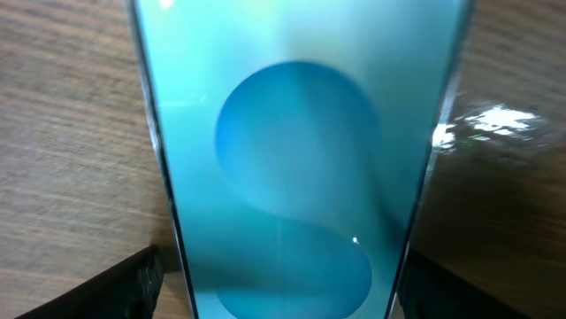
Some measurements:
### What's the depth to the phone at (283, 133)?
72 mm

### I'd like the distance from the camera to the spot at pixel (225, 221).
82 mm

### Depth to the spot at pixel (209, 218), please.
82 mm

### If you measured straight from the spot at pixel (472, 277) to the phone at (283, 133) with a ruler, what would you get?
92 mm

